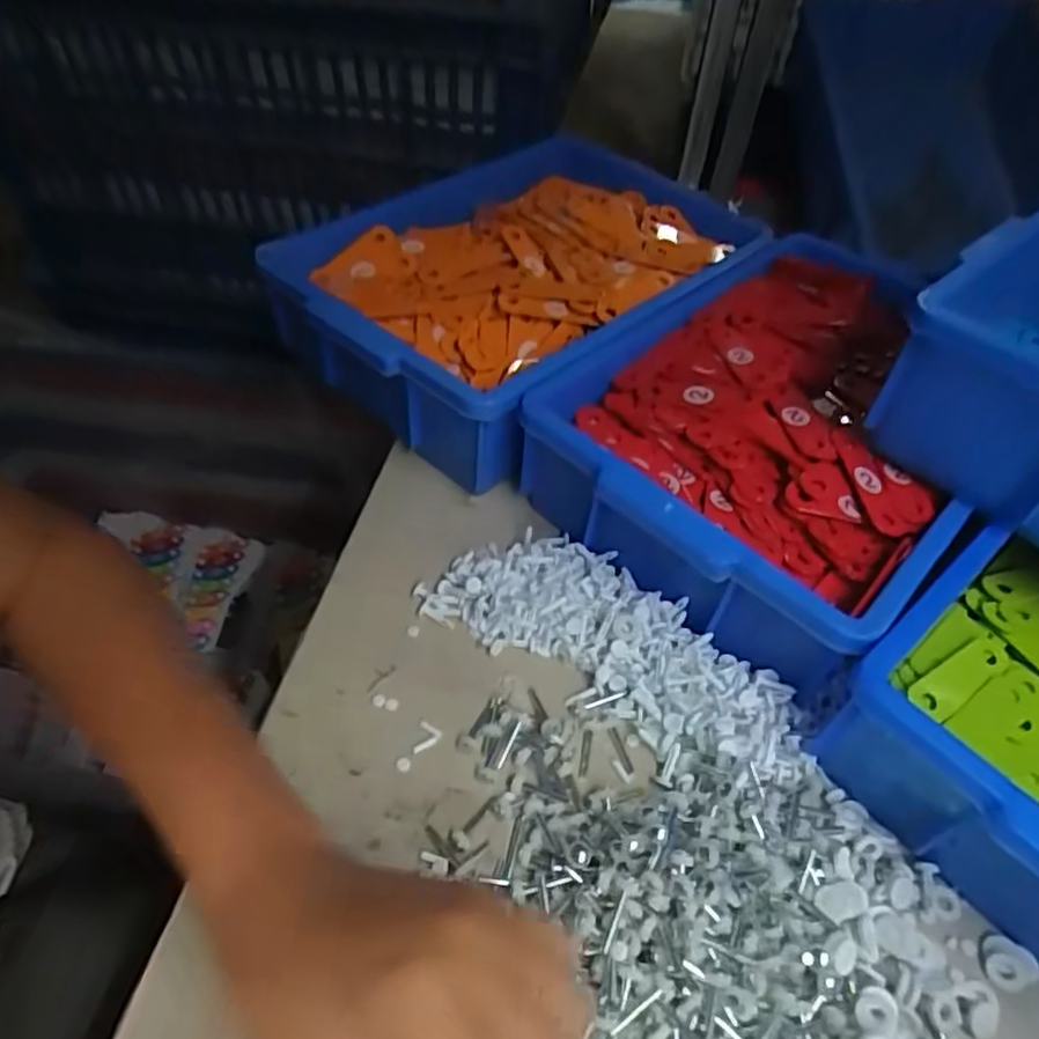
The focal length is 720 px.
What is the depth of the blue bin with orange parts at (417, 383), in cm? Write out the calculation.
Endpoints: (259, 269), (763, 229)
Actual size ≈ 40.4 cm
Size in pixels = √((763 - 259)² + (269 - 229)²) = 506 px
Depth = focal length · actual size / size in pixels = 720 · 40.4 / 506 = 57.5 cm
